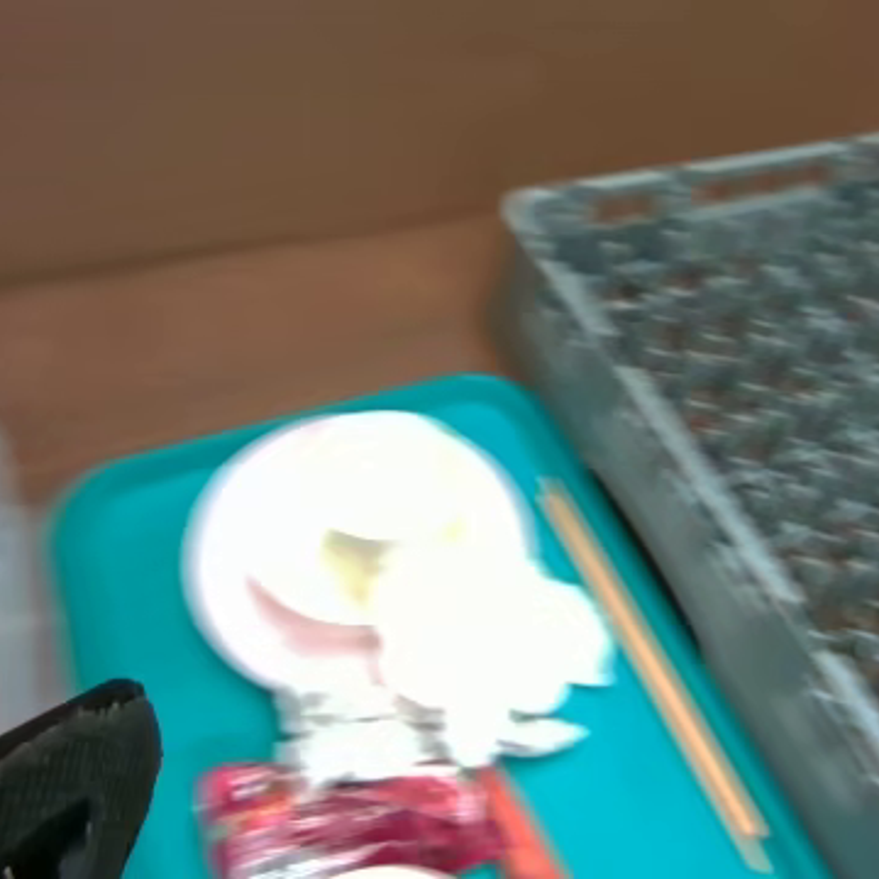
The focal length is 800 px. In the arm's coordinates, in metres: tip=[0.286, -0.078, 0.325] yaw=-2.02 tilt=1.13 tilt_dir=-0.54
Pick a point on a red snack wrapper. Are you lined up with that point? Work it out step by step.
Red snack wrapper: pixel (413, 819)
Where the gripper would land if lowered straight down: below the picture
Offset right in the picture ≈ 0.001 m
Offset up in the picture ≈ 0.053 m
Picture right, in the arm's axes = (cos(yaw), sin(yaw)) = (cos(-2.02), sin(-2.02)) = (-0.434, -0.901)
Picture up, in the arm's axes = (-sin(yaw), cos(yaw)) = (0.901, -0.434)
Move = offset right × picture right + offset up × picture up = 0.001 × (-0.434, -0.901) + 0.053 × (0.901, -0.434) = (0.047, -0.024) m
Target = tip + move = (0.286, -0.078) + (0.047, -0.024) = (0.333, -0.102) m
Distance to move = √(0.047² + (-0.024)²) = 0.053 m
Lined up (within 0.02 m)? 0.053 ≥ 0.02, so no
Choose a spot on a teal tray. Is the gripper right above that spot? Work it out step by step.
Teal tray: pixel (614, 794)
Where the gripper would land if lowered straight down: below the picture
Offset right in the picture ≈ 0.106 m
Offset up in the picture ≈ 0.078 m
Picture right, in the arm's axes = (cos(yaw), sin(yaw)) = (cos(-2.02), sin(-2.02)) = (-0.434, -0.901)
Picture up, in the arm's axes = (-sin(yaw), cos(yaw)) = (0.901, -0.434)
Move = offset right × picture right + offset up × picture up = 0.106 × (-0.434, -0.901) + 0.078 × (0.901, -0.434) = (0.024, -0.129) m
Target = tip + move = (0.286, -0.078) + (0.024, -0.129) = (0.310, -0.207) m
Distance to move = √(0.024² + (-0.129)²) = 0.131 m
Lined up (within 0.02 m)? 0.131 ≥ 0.02, so no
